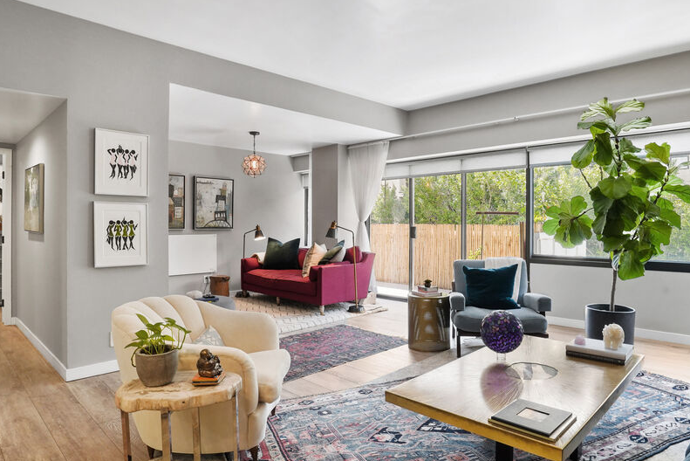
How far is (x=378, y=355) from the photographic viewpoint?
4125mm

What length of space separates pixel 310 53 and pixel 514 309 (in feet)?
9.72

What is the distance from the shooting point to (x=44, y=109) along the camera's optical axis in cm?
385

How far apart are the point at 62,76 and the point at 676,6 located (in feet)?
14.8

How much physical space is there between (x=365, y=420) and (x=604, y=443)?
4.39 feet

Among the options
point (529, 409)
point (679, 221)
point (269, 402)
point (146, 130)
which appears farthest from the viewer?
point (146, 130)

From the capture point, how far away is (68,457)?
8.08 ft

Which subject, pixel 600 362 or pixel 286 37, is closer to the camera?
pixel 600 362

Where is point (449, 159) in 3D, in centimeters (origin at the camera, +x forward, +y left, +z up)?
(634, -149, 100)

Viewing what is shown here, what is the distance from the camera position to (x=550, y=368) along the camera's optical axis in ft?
8.26

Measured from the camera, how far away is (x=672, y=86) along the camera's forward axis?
404cm

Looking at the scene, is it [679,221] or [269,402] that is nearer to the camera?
[269,402]

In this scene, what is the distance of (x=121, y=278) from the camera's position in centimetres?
379

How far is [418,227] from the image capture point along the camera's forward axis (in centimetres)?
691

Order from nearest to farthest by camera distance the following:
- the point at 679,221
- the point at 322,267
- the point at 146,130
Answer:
the point at 679,221 → the point at 146,130 → the point at 322,267

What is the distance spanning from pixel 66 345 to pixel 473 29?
3991 millimetres

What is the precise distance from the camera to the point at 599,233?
11.3 ft

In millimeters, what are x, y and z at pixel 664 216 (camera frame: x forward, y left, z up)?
(3371, -2443, 110)

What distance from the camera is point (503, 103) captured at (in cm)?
526

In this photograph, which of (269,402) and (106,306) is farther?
(106,306)

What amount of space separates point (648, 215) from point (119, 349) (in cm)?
372

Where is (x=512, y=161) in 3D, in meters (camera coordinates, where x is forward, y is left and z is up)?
(5.63, -2.12, 0.86)

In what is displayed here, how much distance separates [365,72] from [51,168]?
302 cm
